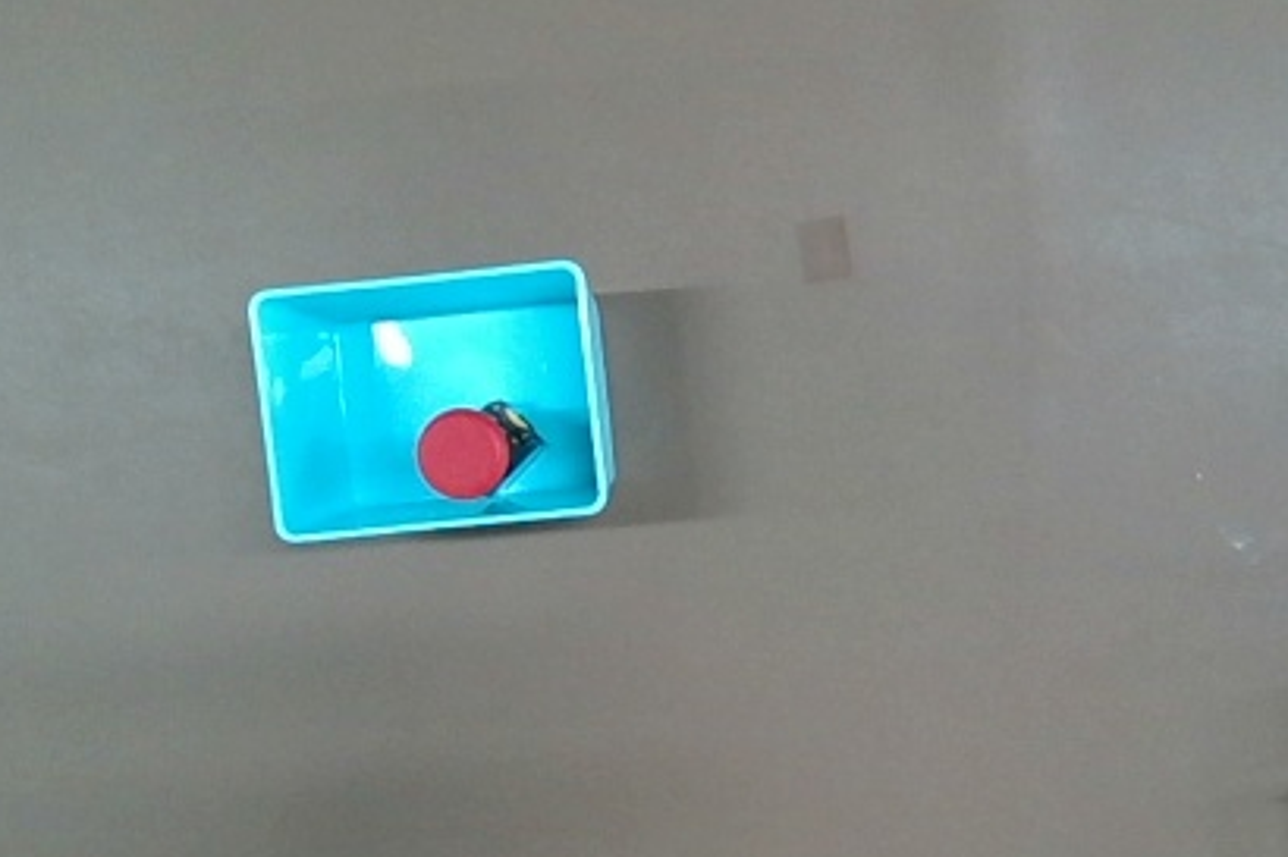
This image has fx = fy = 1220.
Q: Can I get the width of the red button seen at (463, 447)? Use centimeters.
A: approx. 3.9 cm
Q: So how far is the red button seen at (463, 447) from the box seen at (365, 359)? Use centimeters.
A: approx. 11.1 cm
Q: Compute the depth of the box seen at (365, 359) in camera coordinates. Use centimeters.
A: approx. 58.7 cm
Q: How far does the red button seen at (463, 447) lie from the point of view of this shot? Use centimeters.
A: approx. 51.2 cm
